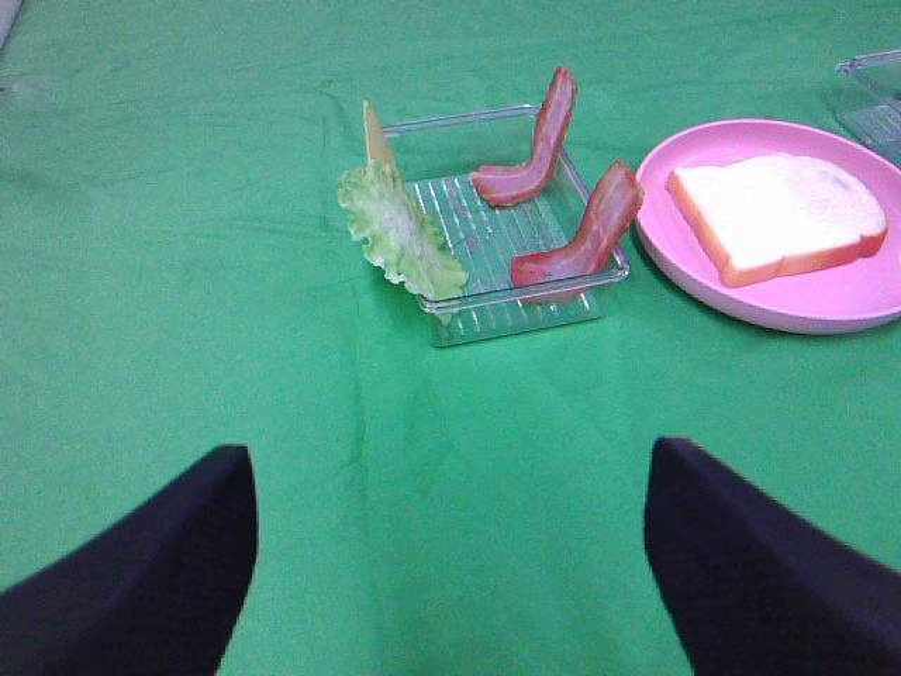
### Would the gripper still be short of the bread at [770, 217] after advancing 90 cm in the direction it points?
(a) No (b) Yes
a

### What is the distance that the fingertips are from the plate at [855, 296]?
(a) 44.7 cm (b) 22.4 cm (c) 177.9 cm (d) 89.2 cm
a

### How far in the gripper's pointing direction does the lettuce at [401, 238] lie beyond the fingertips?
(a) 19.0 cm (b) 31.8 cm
b

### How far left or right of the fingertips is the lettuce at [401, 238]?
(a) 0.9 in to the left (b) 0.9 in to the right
a

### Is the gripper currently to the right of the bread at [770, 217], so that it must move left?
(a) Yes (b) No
b

